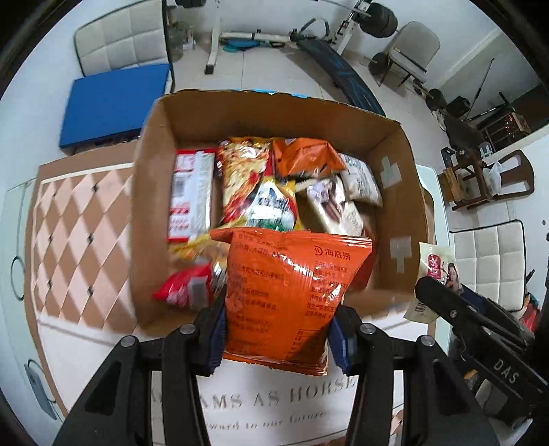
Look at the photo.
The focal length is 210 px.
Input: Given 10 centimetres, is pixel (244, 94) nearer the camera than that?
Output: Nope.
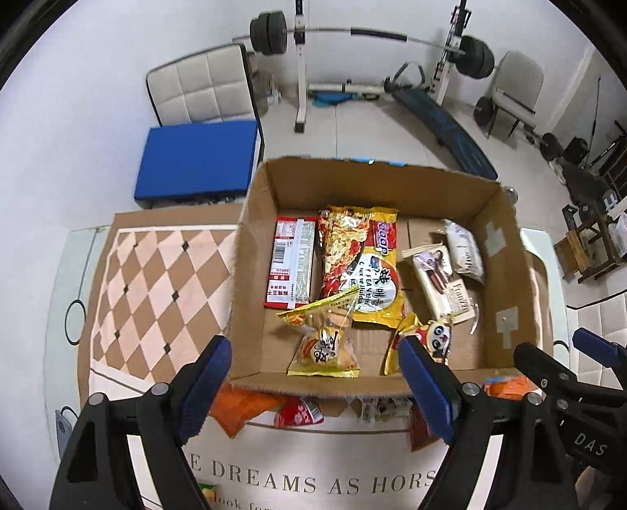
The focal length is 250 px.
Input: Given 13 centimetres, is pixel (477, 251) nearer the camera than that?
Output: Nope.
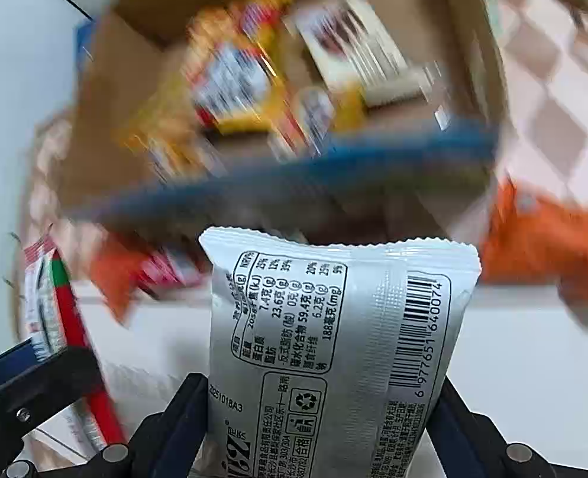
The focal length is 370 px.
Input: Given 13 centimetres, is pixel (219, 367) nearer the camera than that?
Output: Yep.
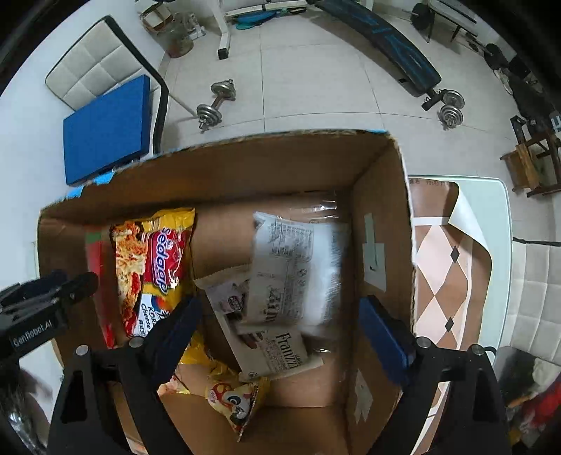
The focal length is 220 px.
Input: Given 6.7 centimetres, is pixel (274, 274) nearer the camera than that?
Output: Nope.
